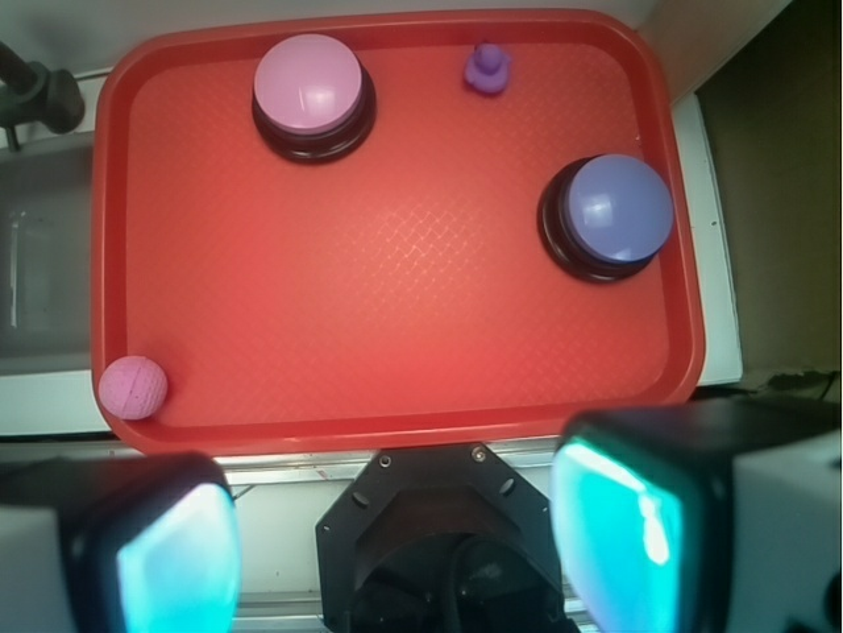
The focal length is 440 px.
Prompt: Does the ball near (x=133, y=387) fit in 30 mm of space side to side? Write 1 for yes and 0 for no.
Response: 0

